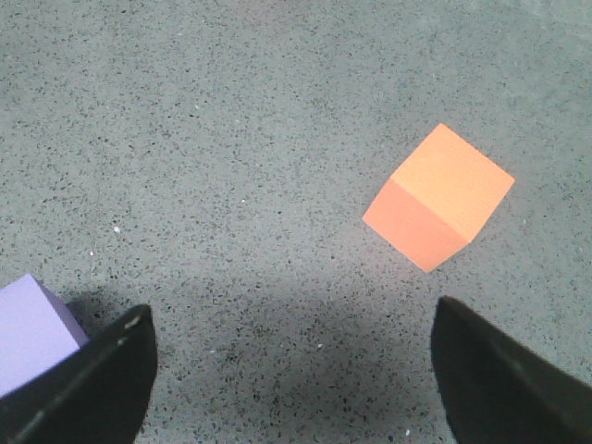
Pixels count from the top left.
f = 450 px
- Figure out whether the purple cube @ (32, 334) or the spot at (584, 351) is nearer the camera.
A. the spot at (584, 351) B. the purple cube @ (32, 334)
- B
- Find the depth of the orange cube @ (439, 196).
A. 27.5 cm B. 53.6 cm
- A
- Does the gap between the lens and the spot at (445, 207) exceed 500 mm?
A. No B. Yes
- A
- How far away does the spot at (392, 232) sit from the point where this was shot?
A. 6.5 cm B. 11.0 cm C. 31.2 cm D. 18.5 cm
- C
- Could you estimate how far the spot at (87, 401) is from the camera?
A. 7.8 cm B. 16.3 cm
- A
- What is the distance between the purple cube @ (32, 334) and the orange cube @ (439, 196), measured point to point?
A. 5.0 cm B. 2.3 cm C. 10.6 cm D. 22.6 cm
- D
